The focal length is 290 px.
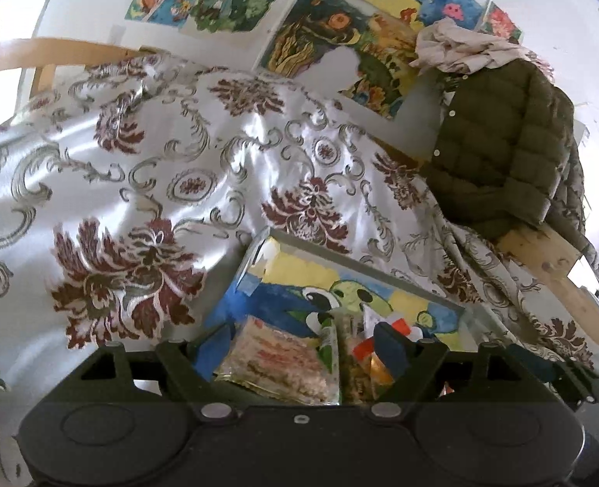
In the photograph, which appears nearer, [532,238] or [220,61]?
[532,238]

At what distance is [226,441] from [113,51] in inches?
32.43

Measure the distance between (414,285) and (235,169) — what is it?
0.321 metres

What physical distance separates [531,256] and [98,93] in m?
0.963

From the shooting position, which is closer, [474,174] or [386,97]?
[474,174]

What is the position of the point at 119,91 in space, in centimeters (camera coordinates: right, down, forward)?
(-30.5, -26.2, 37.2)

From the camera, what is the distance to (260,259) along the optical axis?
1.126 ft

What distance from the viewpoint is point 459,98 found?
70.0cm

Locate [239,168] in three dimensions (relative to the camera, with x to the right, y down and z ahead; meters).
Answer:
(-0.089, -0.113, 0.420)

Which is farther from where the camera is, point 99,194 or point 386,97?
point 386,97

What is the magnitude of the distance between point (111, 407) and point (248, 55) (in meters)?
1.015

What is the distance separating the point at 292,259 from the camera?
1.262ft

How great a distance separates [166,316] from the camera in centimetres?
20.5

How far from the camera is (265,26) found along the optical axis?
2.491 ft

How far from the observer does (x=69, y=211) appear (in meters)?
0.197

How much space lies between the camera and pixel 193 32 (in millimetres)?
730

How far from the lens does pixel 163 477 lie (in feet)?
0.109

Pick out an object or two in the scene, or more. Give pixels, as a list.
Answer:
- clear tray (282, 359)
